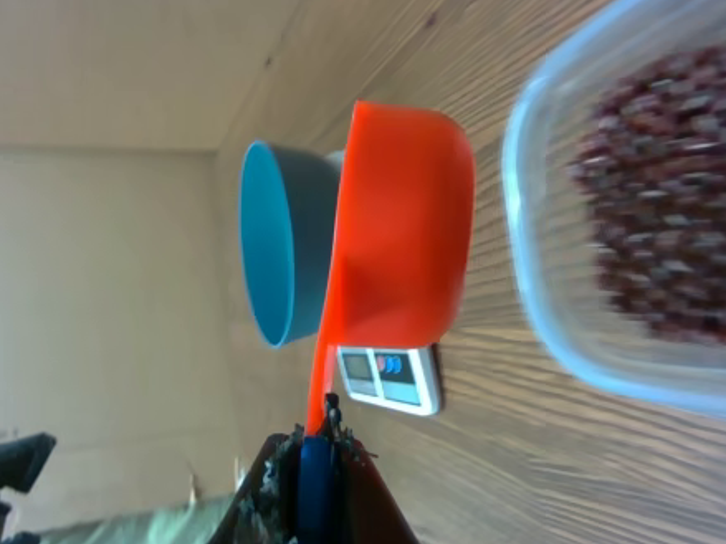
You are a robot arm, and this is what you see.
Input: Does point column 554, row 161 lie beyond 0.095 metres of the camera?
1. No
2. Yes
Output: 2
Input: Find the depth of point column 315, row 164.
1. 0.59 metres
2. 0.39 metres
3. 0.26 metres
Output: 2
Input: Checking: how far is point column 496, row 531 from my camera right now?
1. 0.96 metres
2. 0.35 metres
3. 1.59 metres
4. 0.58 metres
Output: 2
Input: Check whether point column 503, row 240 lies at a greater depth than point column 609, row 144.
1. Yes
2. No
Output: 1
